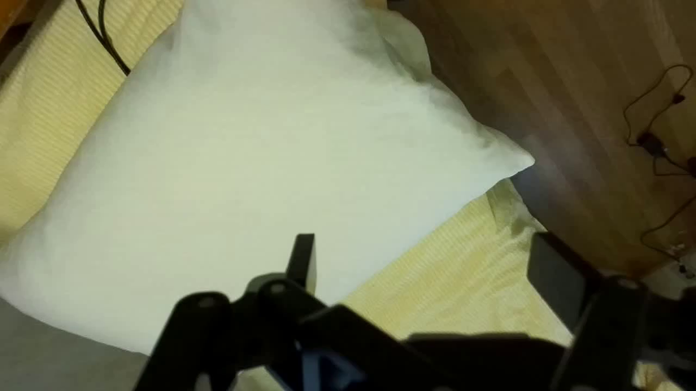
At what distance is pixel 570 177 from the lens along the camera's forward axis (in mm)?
1348

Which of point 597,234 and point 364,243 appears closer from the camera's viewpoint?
point 364,243

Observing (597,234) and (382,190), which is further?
(597,234)

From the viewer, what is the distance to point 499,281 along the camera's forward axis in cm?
71.7

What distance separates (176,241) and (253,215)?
99mm

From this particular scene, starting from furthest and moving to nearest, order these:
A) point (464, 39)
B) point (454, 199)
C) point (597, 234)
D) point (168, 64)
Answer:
point (597, 234), point (464, 39), point (454, 199), point (168, 64)

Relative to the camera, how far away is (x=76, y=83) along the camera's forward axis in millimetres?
510

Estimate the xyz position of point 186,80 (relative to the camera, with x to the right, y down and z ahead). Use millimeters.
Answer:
(-150, -108, 366)

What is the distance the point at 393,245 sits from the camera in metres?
0.521

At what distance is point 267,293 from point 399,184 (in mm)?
350

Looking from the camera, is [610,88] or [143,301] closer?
[143,301]

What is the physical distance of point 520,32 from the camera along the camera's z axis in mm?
1092

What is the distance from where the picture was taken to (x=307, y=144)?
405 millimetres

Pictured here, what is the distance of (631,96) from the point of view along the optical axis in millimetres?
1198

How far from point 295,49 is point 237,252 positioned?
25.3 centimetres

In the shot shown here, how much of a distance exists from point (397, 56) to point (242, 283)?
33.4cm

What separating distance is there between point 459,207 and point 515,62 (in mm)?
822

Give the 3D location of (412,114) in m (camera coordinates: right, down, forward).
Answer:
(0.062, -0.083, 0.398)

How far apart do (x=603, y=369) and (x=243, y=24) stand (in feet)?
1.139

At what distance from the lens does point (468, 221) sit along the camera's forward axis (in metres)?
0.646

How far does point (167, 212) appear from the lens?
1.455ft

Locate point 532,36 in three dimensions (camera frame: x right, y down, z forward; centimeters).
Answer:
(50.1, -44.3, 109.8)

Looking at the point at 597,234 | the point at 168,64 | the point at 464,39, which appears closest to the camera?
the point at 168,64
